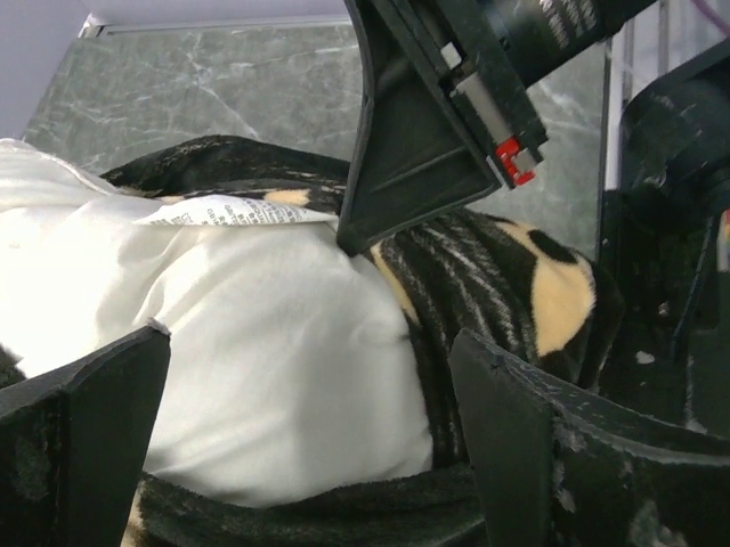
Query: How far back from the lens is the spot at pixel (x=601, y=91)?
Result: The depth is 0.488 m.
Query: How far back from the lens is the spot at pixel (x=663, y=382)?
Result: The depth is 0.378 m.
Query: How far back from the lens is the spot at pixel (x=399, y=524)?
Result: The depth is 0.186 m.
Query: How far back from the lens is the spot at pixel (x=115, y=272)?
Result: The depth is 0.200 m.
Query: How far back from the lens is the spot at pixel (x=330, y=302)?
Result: The depth is 0.213 m.
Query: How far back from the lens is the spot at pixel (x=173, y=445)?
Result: The depth is 0.178 m.
